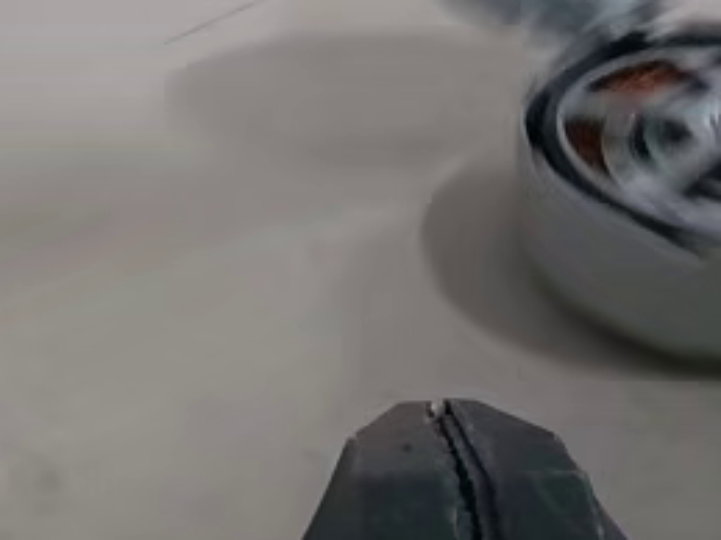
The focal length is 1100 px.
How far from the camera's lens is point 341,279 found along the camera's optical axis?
0.23 meters

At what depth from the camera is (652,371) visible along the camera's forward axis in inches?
8.10

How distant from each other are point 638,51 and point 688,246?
0.225 feet

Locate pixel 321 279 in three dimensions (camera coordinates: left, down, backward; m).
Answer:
(0.008, 0.002, -0.231)

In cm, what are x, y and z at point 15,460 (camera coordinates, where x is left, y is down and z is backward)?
(6.2, 3.4, -19.3)

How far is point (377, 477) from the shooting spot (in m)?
0.08

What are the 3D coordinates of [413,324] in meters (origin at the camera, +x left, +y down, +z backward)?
(-0.011, 0.011, -0.220)

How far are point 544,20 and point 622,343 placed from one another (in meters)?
0.07

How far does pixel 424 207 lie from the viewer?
250 mm

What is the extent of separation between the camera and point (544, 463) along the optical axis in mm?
79

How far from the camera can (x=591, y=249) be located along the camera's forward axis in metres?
0.21

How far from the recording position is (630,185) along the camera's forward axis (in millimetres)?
210

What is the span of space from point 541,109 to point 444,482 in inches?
6.46

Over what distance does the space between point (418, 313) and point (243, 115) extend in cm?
9.0

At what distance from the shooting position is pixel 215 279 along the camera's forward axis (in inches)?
9.14

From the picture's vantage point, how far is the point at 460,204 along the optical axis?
9.88 inches

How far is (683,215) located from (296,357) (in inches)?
3.02

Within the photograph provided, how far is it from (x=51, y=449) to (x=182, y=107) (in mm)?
122
